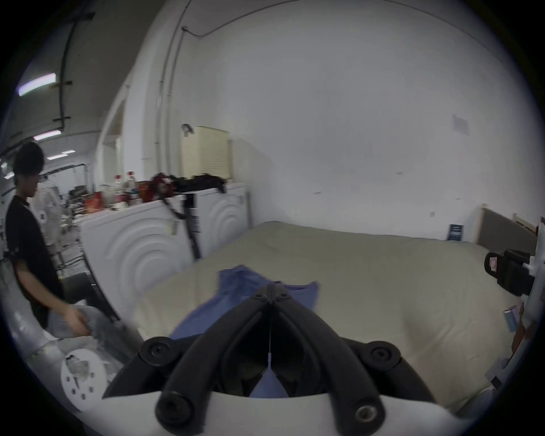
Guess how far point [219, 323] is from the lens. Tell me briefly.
It's 0.065 meters away.
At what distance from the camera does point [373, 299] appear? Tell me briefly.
0.442 meters or so.
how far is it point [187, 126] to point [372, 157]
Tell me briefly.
roughly 1.403 meters
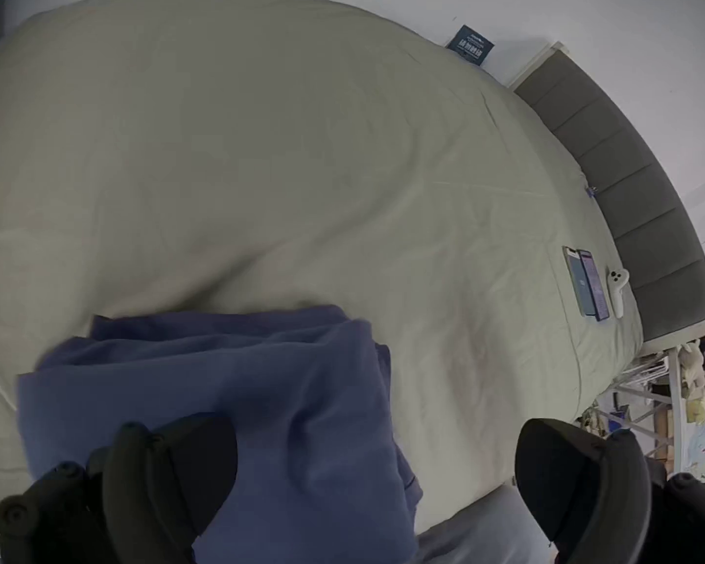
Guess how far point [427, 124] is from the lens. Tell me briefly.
It's 0.344 meters away.
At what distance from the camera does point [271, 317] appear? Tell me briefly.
0.162 meters or so.
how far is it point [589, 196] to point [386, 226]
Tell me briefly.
roughly 0.805 meters
